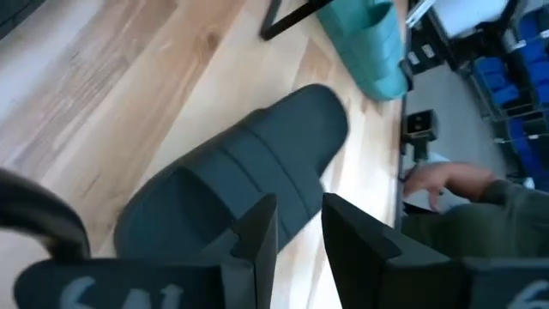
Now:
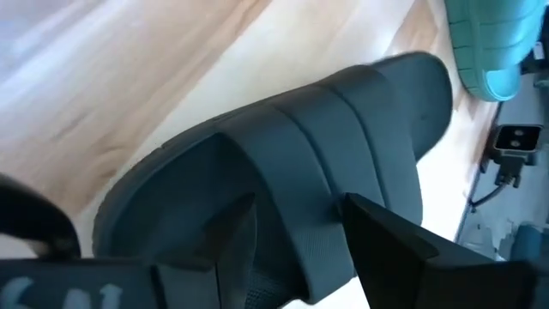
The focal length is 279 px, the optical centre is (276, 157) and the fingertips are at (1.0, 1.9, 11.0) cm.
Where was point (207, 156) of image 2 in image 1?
[176, 184]
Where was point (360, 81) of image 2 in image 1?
[262, 119]
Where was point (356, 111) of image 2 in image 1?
[263, 140]
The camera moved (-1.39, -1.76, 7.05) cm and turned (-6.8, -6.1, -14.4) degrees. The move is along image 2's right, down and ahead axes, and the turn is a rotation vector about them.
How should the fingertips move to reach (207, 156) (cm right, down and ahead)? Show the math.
In image 1: (176, 184)
Lens distortion: small
Corrected for the turn = (176, 184) rotated by (6.8, 6.1, 14.4) degrees = (209, 130)
Disparity in y = 130 − 156 = -26 px
Pixels from centre = 130 − 157 = -27 px
Depth = (focal length × move down − pixels from centre × move ahead) ÷ disparity = (279 × (-1.76) − (-27) × 7.05) ÷ (-26) = (-491.04 − (-190.35)) ÷ (-26) = -300.69 ÷ (-26) = 11.6 cm
Right of the camera = (x − centre x) × depth ÷ focal length = (207 − 276) × 11.6 ÷ 279 = -2.9 cm
Down from the camera = (y − centre y) × depth ÷ focal length = (156 − 157) × 11.6 ÷ 279 = 0.0 cm
Offset = (right, down, depth) − fingertips = (-2.9, 0.0, 11.6) − (1.0, 1.9, 11.0) = (-3.9, -1.9, 0.6) cm
Is that point where the fingertips would close? maybe
